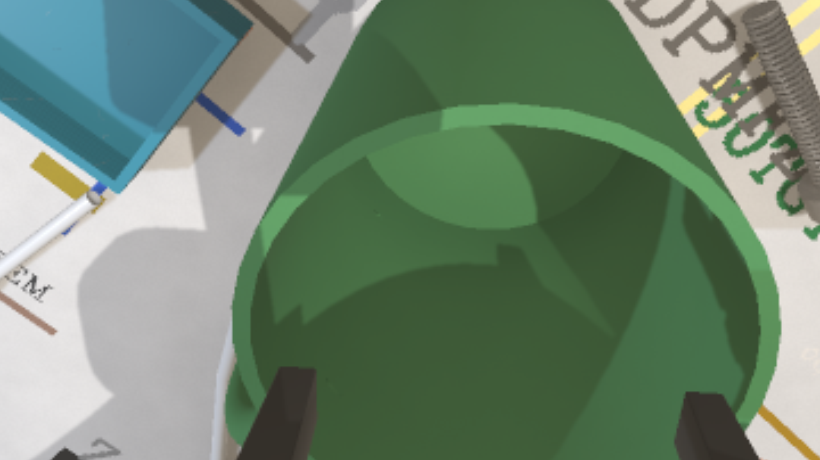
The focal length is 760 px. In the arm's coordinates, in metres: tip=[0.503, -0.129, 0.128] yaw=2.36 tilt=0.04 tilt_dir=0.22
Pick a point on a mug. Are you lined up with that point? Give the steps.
Mug: at (502, 265)
Where the gripper would land: (490, 124)
Offset right in the picture ≈ 0.006 m
Offset up in the picture ≈ -0.034 m
Picture right, in the arm's axes = (cos(yaw), sin(yaw)) = (cos(2.36), sin(2.36)) = (-0.710, 0.704)
Picture up, in the arm's axes = (-sin(yaw), cos(yaw)) = (-0.704, -0.710)
Move = offset right × picture right + offset up × picture up = 0.006 × (-0.710, 0.704) + (-0.034) × (-0.704, -0.710) = (0.020, 0.028) m
New position = tip + move = (0.503, -0.129) + (0.020, 0.028) = (0.523, -0.101) m
Length of the move = √(0.020² + 0.028²) = 0.034 m
Lined up (within 0.02 m)? 0.034 ≥ 0.02, so no
